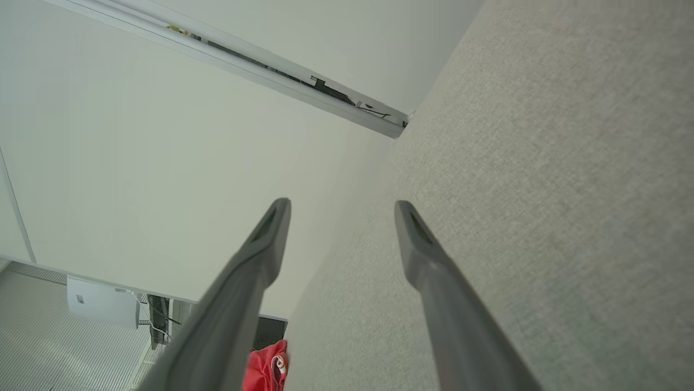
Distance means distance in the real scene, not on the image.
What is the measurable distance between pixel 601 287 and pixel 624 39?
0.425 ft

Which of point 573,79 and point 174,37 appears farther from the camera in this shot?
point 174,37

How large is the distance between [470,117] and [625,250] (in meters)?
0.157

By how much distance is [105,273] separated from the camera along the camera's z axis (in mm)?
1009

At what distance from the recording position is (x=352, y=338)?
0.303 meters

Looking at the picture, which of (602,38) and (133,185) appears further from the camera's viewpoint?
(133,185)

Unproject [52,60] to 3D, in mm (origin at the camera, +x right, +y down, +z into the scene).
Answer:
(-678, -304, 576)

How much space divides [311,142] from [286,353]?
1.688ft

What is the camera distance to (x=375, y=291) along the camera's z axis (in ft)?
0.948

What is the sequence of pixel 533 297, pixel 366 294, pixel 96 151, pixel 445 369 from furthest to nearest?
pixel 96 151
pixel 366 294
pixel 533 297
pixel 445 369

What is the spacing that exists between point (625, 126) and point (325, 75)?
0.588 m

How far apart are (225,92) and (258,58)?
11.6 centimetres

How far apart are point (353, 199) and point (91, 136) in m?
0.736

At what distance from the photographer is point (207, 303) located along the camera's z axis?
0.063 metres

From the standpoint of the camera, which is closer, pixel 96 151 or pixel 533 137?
pixel 533 137

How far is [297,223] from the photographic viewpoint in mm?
884

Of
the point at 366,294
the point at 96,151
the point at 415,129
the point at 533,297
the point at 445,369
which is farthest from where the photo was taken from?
the point at 96,151

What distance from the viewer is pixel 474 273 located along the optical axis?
0.176 m

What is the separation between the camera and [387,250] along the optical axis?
29.3 cm

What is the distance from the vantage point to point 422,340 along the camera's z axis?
0.657ft

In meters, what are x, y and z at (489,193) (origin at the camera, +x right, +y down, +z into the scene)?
(0.102, 0.001, 0.186)

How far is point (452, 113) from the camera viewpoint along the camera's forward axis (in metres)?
0.267

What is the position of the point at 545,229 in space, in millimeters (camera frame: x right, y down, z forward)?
(109, 21, 142)
